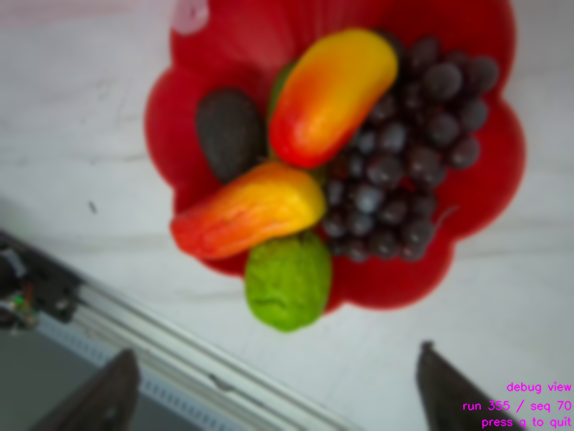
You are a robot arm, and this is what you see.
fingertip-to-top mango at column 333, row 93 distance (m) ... 0.119
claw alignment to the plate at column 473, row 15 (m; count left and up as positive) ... (-0.116, +0.104)
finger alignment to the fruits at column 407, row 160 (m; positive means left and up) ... (-0.074, +0.038)
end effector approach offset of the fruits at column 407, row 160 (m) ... 0.085
